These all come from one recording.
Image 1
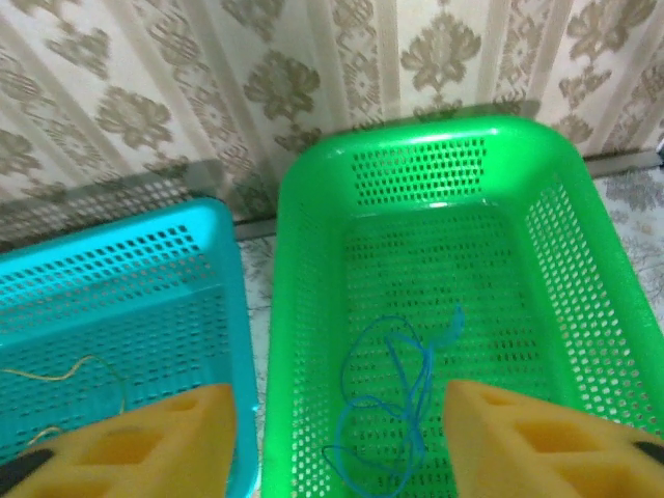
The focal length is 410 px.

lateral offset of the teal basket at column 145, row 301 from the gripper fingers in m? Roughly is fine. left: 0.21
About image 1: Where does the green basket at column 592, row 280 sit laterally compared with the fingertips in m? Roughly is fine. right: 0.20
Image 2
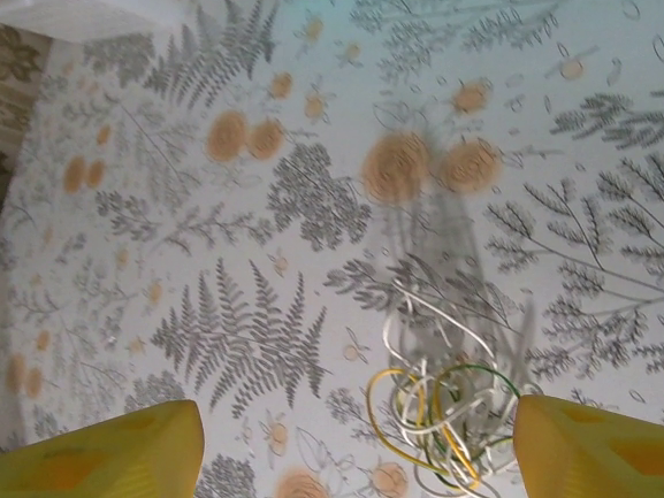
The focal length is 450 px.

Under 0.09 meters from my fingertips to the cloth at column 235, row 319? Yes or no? no
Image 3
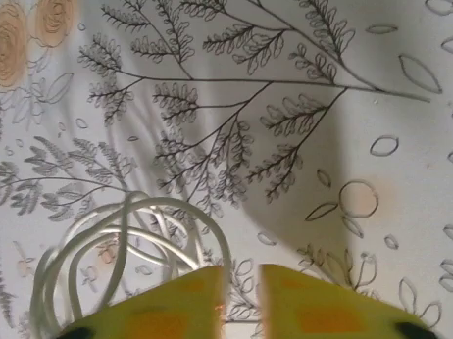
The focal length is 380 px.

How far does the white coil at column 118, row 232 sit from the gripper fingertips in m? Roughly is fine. 0.06
